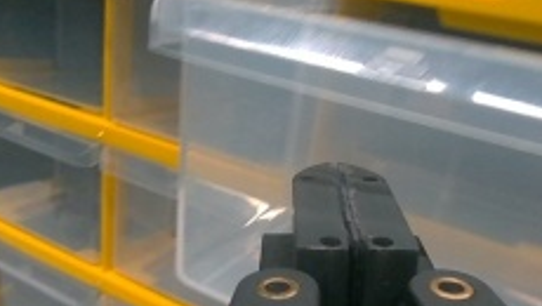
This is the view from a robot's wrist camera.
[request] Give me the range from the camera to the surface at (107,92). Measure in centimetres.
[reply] 27.8 centimetres
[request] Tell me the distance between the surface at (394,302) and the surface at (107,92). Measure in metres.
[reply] 0.231 metres
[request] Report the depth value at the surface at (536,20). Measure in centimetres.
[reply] 16.7 centimetres
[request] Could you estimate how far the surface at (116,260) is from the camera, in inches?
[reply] 12.1 inches
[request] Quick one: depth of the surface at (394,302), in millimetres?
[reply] 80 millimetres
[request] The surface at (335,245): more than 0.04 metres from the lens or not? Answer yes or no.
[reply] yes
